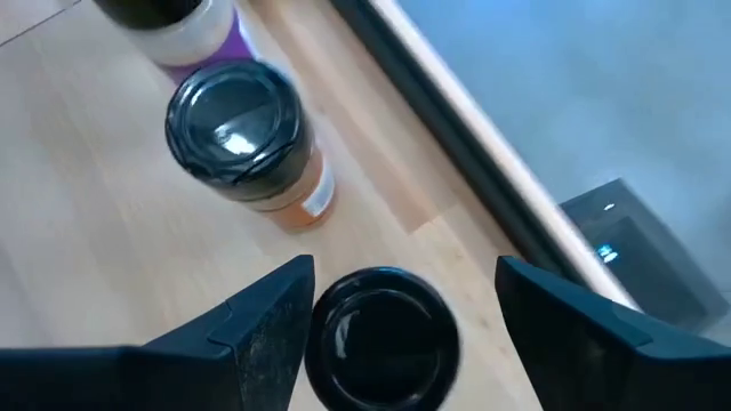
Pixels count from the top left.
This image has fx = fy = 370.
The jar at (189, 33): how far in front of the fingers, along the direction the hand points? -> Close to 6.4 cm.
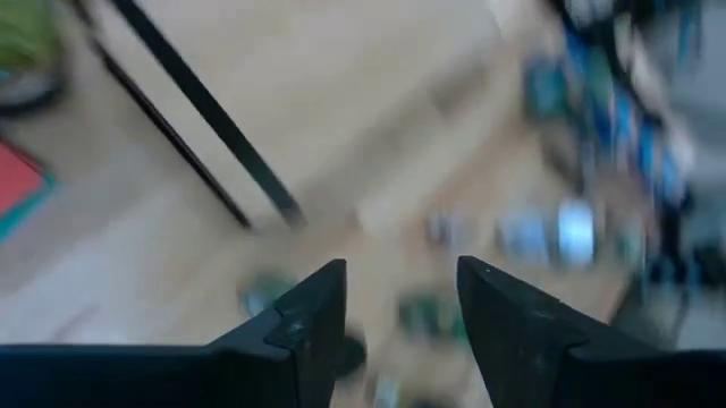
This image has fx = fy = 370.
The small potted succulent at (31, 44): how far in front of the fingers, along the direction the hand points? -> Close to 16.8 cm.
